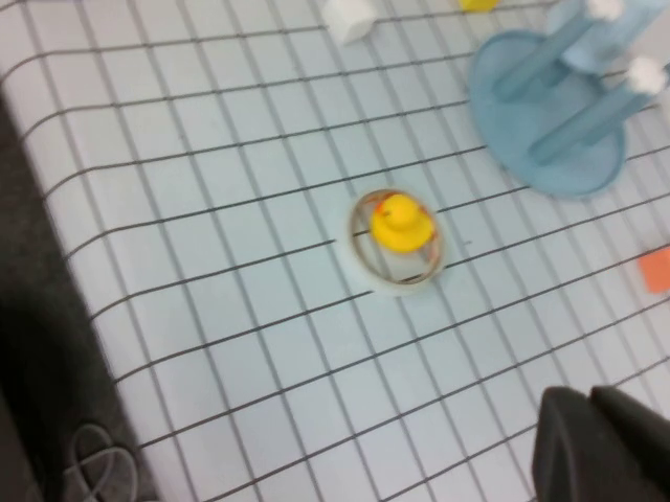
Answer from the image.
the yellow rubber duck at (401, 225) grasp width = 4.8 centimetres
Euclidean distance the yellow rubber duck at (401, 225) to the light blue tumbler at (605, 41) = 24.8 centimetres
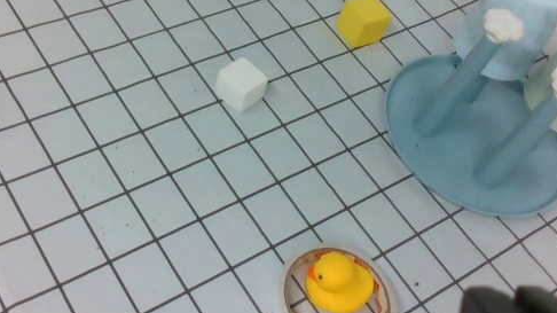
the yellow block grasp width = 4.6 centimetres
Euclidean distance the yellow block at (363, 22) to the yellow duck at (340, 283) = 27.7 centimetres
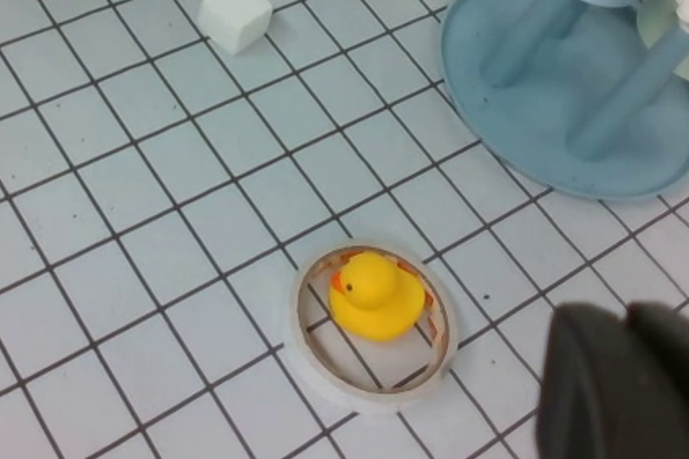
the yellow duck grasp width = 4.8 centimetres
